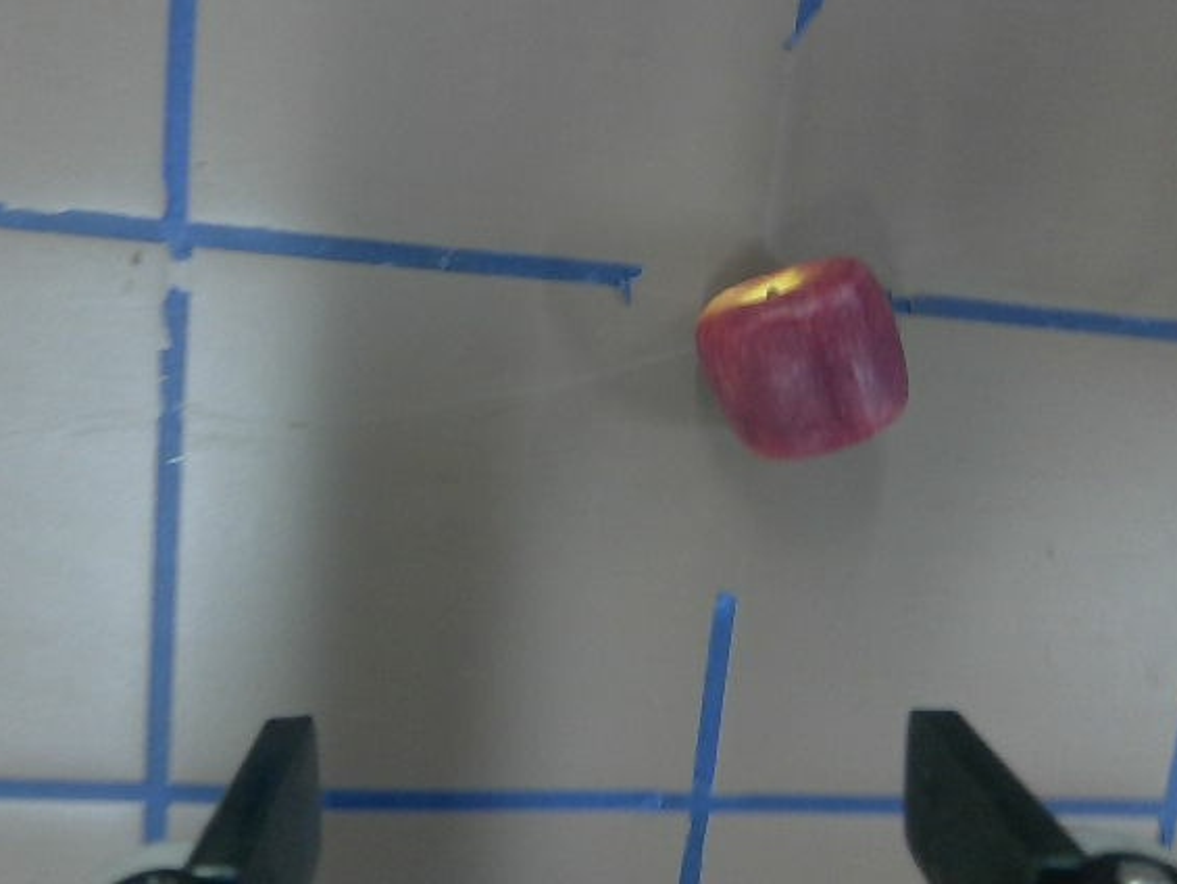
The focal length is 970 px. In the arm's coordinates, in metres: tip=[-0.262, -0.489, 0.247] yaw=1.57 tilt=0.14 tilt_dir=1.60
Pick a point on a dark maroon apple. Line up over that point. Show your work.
Dark maroon apple: pixel (800, 351)
Where the gripper would land: (485, 462)
Offset right in the picture ≈ 0.111 m
Offset up in the picture ≈ 0.047 m
Picture right, in the arm's axes = (cos(yaw), sin(yaw)) = (cos(1.57), sin(1.57)) = (0.001, 1.000)
Picture up, in the arm's axes = (-sin(yaw), cos(yaw)) = (-1.000, 0.001)
Move = offset right · picture right + offset up · picture up = 0.111 · (0.001, 1.000) + 0.047 · (-1.000, 0.001) = (-0.047, 0.111) m
Goal = tip + move = (-0.262, -0.489) + (-0.047, 0.111) = (-0.309, -0.378) m
Length of the move = √((-0.047)² + 0.111²) = 0.121 m
Lined up before the move (within 0.02 m)? 0.121 ≥ 0.02, so no
